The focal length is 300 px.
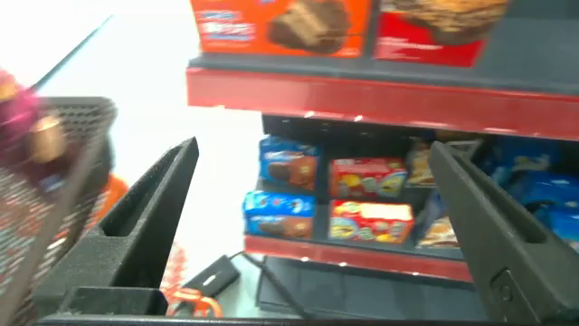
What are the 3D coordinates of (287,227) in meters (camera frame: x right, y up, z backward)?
(-0.007, -0.111, -0.566)

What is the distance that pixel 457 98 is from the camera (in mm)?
272

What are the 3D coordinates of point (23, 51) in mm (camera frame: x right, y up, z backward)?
(-1275, 561, -1413)

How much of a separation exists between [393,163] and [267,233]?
28.2 cm

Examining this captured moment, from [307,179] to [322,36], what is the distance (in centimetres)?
39.3

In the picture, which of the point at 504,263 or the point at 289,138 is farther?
the point at 289,138

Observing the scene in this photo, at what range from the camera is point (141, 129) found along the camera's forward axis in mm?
1384

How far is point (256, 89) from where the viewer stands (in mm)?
290

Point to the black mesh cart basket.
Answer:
(63, 172)

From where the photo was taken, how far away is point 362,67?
0.282m

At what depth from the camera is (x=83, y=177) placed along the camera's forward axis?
0.942 ft

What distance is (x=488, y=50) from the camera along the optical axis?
29.9cm

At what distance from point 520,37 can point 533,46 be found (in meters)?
0.019

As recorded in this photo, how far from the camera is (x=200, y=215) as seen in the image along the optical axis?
114.9cm

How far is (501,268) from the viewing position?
0.082m

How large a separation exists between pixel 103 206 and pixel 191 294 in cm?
62.7

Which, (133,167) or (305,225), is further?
(133,167)

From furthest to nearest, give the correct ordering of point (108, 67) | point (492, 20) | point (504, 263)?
point (108, 67), point (492, 20), point (504, 263)
